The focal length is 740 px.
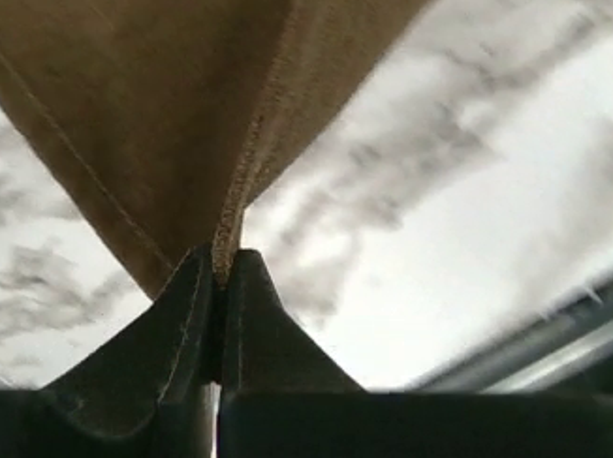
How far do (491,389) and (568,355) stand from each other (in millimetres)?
34

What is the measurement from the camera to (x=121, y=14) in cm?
21.8

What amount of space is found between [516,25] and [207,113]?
0.330ft

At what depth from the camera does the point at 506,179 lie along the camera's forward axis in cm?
26.2

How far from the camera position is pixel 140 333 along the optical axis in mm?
99

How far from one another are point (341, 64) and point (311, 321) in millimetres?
122

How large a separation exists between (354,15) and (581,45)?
0.078 m

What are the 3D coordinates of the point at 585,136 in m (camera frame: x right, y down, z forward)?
(0.094, -0.032, 0.252)

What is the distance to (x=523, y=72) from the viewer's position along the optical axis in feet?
0.786

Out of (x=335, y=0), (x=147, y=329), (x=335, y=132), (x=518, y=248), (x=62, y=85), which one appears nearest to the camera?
(x=147, y=329)

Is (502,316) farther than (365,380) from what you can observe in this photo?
No

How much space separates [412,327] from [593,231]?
7.7 cm

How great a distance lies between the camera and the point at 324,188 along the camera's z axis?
0.869 feet

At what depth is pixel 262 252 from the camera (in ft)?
0.922

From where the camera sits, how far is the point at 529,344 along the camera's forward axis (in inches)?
11.91

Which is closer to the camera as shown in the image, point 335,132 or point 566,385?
point 335,132

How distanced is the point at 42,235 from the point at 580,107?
0.199 meters

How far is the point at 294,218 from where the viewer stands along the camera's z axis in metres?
0.272

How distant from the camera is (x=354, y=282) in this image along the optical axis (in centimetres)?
28.9

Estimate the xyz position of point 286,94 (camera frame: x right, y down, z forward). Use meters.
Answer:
(-0.006, -0.039, 0.213)

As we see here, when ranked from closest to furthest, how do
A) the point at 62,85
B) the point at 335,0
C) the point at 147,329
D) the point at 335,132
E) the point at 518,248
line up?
the point at 147,329
the point at 335,0
the point at 62,85
the point at 335,132
the point at 518,248

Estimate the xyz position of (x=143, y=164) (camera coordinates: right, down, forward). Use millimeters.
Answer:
(-54, -22, 240)

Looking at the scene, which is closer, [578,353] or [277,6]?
[277,6]
